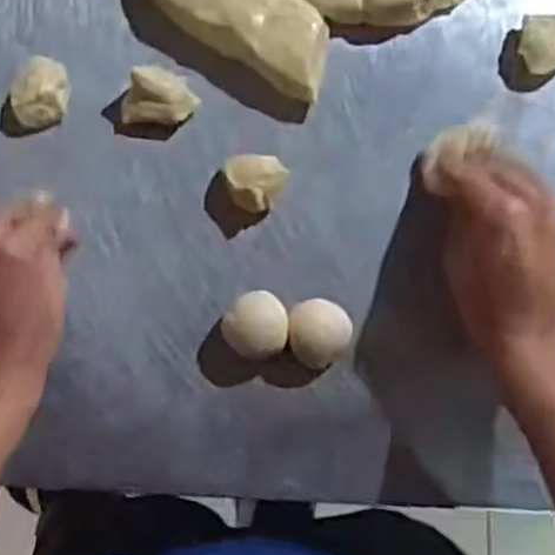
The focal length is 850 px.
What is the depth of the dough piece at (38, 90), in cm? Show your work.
Endpoints: (38, 55), (38, 133)
True size ≈ 5.4 cm
Size in the image = 133 - 55 = 78 px
Distance = focal length · true size / size in the image = 850 · 5.4 / 78 = 58.8 cm
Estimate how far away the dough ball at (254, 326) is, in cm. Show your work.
Endpoints: (256, 290), (255, 362)
True size ≈ 4.8 cm
Size in the image = √((256 - 255)² + (362 - 290)²) = 72 px
Distance = focal length · true size / size in the image = 850 · 4.8 / 72 = 56.7 cm
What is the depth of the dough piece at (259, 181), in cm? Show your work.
Endpoints: (220, 175), (289, 175)
True size ≈ 4.6 cm
Size in the image = 289 - 220 = 69 px
Distance = focal length · true size / size in the image = 850 · 4.6 / 69 = 56.7 cm
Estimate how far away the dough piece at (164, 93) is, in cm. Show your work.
Endpoints: (119, 100), (200, 100)
True size ≈ 5.5 cm
Size in the image = 200 - 119 = 81 px
Distance = focal length · true size / size in the image = 850 · 5.5 / 81 = 57.7 cm
